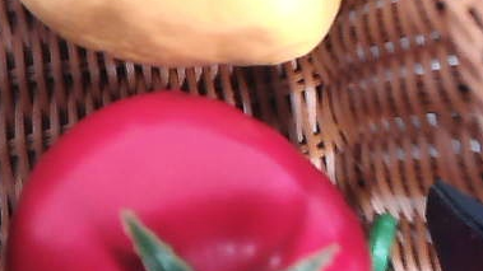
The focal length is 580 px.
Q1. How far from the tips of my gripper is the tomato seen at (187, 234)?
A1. Approx. 15mm.

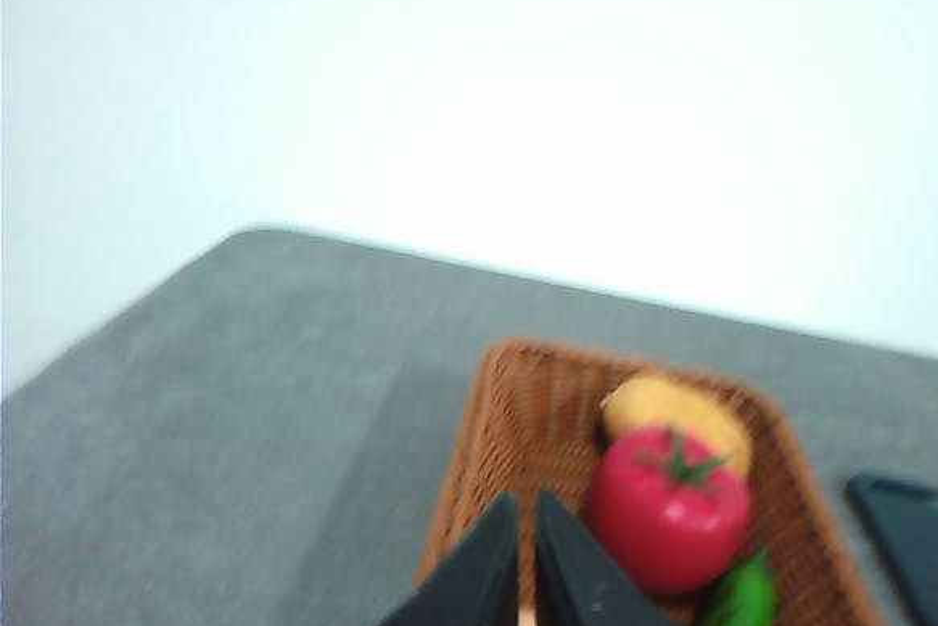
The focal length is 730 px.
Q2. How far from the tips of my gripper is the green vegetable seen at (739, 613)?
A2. Approx. 254mm.

